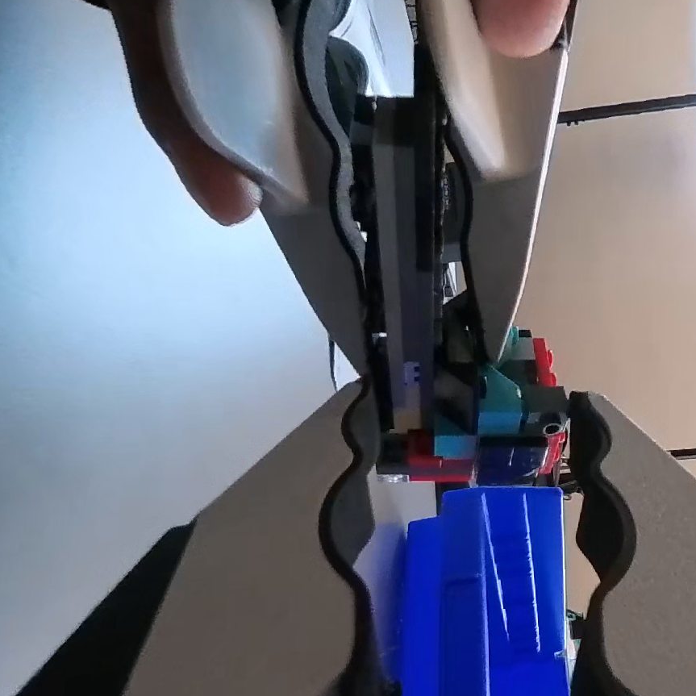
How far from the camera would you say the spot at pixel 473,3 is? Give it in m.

~0.115 m

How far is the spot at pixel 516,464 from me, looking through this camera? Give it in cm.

~14.7 cm

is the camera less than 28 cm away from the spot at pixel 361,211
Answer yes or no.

yes

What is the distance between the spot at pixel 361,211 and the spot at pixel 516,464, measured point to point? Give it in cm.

~6.6 cm

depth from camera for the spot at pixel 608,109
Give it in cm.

~289.0 cm

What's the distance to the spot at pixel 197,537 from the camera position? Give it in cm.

~9.4 cm

